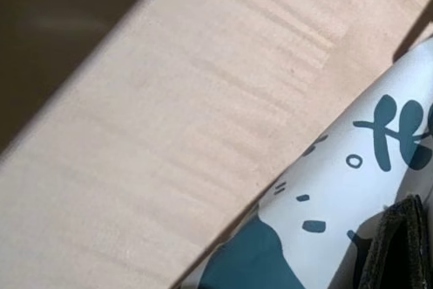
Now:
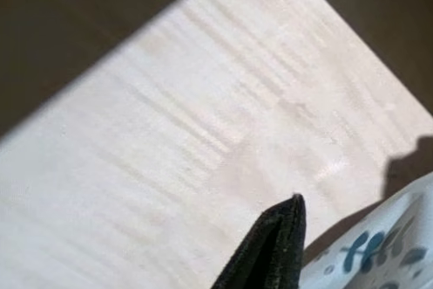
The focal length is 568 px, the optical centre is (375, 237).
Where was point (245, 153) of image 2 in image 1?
[351, 46]
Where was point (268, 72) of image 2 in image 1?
out of view
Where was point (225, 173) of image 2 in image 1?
[332, 72]
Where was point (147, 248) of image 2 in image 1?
[259, 163]
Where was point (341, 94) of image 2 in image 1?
out of view
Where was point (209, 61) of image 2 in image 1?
out of view
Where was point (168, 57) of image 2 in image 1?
out of view
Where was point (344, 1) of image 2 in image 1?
out of view
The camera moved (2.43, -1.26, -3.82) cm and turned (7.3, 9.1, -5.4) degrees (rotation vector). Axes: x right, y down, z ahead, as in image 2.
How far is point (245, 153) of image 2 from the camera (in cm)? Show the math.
Match in image 1: (351, 46)
Lens distortion: small
With the camera's turn undone = (351, 46) rotated by (-7.3, -9.1, 5.4) degrees = (276, 116)
Parallax in y = 116 - 153 = -37 px
Pixels from centre = 116 - 237 = -121 px
Depth = (focal length * move down - pixels from centre * move ahead) / parallax = (568 * (-1.26) - (-121) * (-3.82)) / (-37) = (-715.68 - 462.22) / (-37) = -1177.9 / (-37) = 31.8 cm
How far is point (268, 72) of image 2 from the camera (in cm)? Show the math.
Match in image 1: out of view, so can't triangulate
Estimated depth ~ 34.1 cm
